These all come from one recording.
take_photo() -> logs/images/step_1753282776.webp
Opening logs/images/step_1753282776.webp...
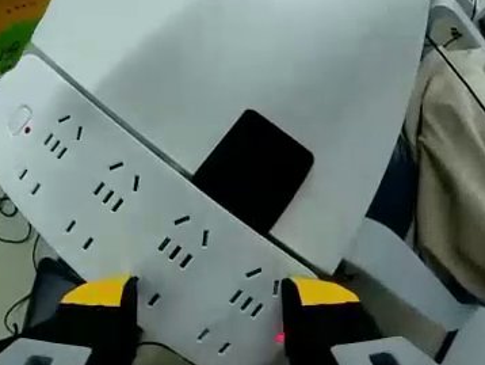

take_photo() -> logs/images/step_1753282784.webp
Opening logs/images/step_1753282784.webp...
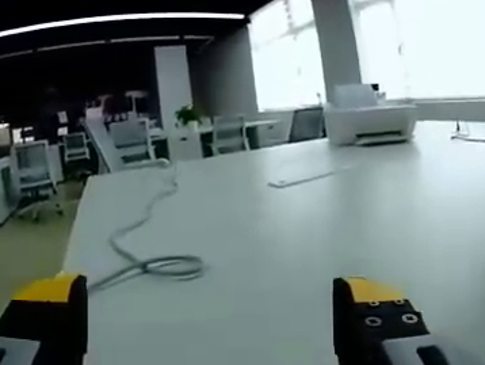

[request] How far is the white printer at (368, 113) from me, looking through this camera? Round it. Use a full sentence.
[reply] The white printer at (368, 113) has a depth from the camera of 112 centimeters.
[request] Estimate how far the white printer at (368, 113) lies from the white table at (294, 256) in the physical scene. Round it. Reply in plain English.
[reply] Straight-line distance, the white table at (294, 256) to the white printer at (368, 113): 100 centimeters.
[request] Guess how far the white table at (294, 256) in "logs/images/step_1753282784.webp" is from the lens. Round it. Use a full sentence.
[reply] From where the picture was taken, the white table at (294, 256) in "logs/images/step_1753282784.webp" is about 34 centimeters away.
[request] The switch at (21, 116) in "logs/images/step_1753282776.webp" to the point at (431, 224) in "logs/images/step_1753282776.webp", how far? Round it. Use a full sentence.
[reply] Going straight from the switch at (21, 116) in "logs/images/step_1753282776.webp" to the point at (431, 224) in "logs/images/step_1753282776.webp" covers 44 centimeters.
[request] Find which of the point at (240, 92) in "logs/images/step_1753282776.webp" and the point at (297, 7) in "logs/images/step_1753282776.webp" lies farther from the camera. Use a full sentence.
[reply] Of the pair the point at (240, 92) in "logs/images/step_1753282776.webp" and the point at (297, 7) in "logs/images/step_1753282776.webp", the one farther out is the point at (297, 7) in "logs/images/step_1753282776.webp".
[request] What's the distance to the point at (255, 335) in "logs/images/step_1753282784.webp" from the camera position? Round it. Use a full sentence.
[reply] Looking through the camera, the point at (255, 335) in "logs/images/step_1753282784.webp" is about 21 centimeters away.
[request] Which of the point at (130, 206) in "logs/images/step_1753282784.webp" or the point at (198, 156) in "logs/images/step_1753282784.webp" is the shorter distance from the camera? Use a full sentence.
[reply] Comparing the point at (130, 206) in "logs/images/step_1753282784.webp" with the point at (198, 156) in "logs/images/step_1753282784.webp", the nearer to the camera is the point at (130, 206) in "logs/images/step_1753282784.webp".
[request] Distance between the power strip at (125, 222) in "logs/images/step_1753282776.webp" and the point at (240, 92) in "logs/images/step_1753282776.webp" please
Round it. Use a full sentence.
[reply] The segment joining the power strip at (125, 222) in "logs/images/step_1753282776.webp" and the point at (240, 92) in "logs/images/step_1753282776.webp" has a length of 10 centimeters.
